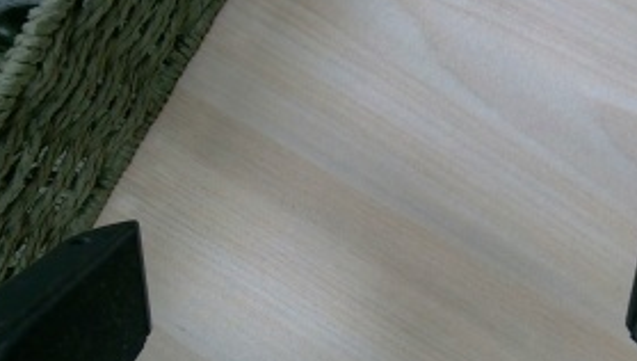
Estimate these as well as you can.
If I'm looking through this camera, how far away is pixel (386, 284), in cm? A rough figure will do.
About 17 centimetres.
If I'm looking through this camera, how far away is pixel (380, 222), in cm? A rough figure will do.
About 18 centimetres.
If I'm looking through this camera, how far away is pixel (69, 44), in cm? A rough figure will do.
About 13 centimetres.
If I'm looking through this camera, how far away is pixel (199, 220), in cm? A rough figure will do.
About 19 centimetres.
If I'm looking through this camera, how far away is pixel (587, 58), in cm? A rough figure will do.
About 17 centimetres.
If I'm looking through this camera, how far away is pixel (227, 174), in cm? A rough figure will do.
About 19 centimetres.
